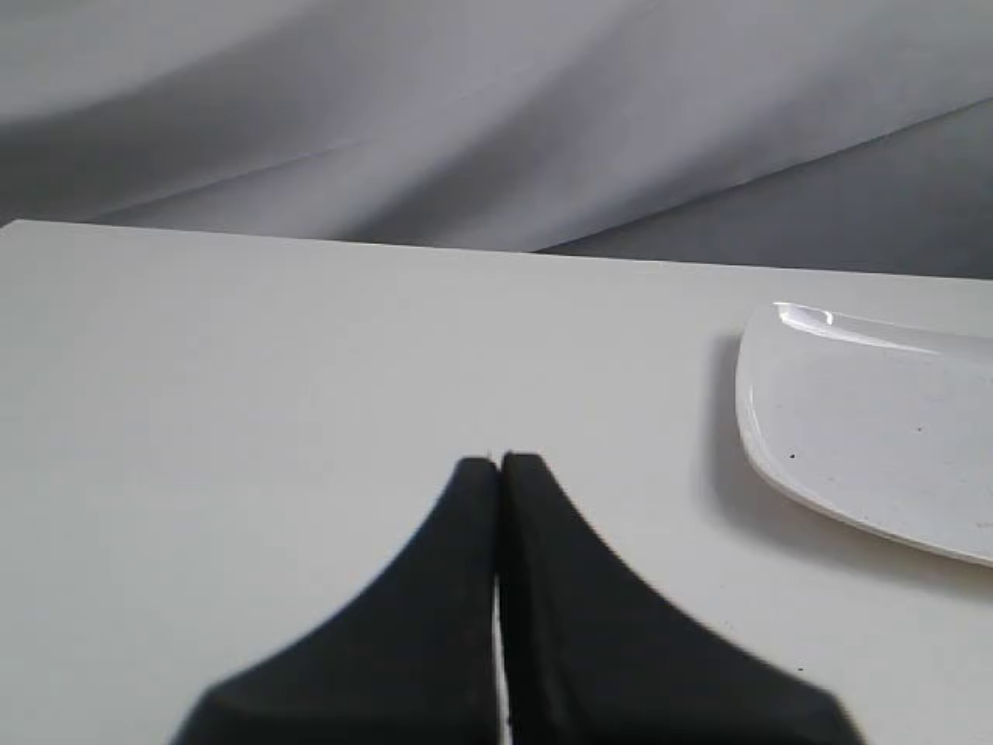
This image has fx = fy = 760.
What lateral offset do the fingertips have to make up to be aligned with the plate at pixel (x=877, y=436)? In centimetres, please.
The side offset from the fingertips to the plate at pixel (x=877, y=436) works out to 22 centimeters right.
Along the gripper's pointing direction, how far is the fingertip plane from the plate at pixel (x=877, y=436)? In centimetres, please.
The forward distance from the fingertips along the gripper's pointing direction to the plate at pixel (x=877, y=436) is 29 centimeters.
